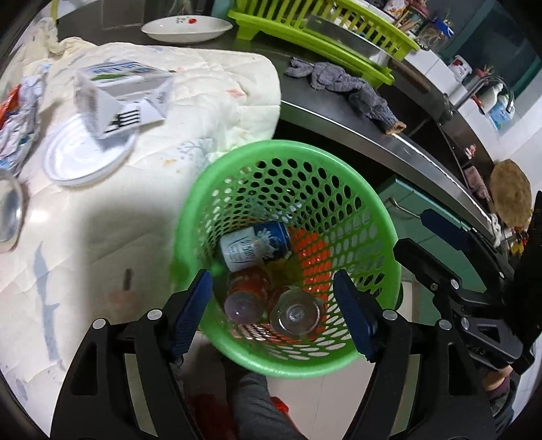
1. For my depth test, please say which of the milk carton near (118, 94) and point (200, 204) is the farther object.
point (200, 204)
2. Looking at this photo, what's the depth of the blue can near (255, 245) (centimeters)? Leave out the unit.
32.1
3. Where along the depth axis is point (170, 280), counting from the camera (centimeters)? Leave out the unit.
14.7
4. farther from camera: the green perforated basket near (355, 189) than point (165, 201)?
Yes.
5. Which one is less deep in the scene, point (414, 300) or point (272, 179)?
point (272, 179)
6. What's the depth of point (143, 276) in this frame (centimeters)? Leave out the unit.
11.6
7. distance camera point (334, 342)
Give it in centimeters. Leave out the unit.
20.6
